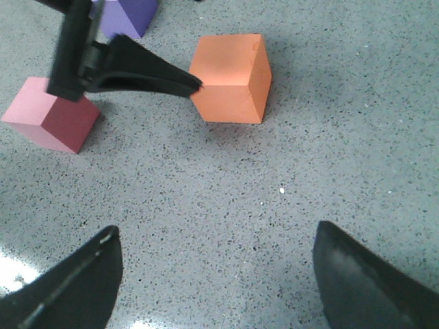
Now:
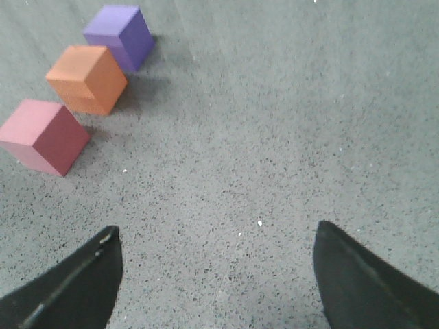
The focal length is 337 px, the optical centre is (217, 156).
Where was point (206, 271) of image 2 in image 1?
[229, 242]
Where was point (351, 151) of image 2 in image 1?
[378, 107]
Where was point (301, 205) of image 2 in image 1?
[326, 170]
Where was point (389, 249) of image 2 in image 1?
[424, 211]
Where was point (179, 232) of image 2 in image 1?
[198, 204]
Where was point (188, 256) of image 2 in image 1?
[210, 228]
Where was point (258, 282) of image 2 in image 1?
[284, 251]
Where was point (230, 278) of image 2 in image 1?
[254, 249]
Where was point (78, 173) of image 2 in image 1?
[91, 149]
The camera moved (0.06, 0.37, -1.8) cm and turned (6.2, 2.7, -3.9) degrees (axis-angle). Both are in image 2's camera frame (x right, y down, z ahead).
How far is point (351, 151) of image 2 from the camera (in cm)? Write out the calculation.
In image 1: (378, 107)
Lens distortion: small
With the camera's turn undone = (378, 107) rotated by (-6.2, -2.7, 3.9) degrees = (359, 155)
Shift in x = 359 − 351 = 8 px, too small to triangulate
Estimated depth ≈ 33.6 cm
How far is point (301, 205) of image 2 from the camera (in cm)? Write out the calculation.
In image 1: (326, 170)
Lens distortion: small
With the camera's turn undone = (326, 170) rotated by (-6.2, -2.7, 3.9) degrees = (307, 213)
Shift in y = 213 − 205 = 8 px, too small to triangulate
Estimated depth ≈ 31.3 cm
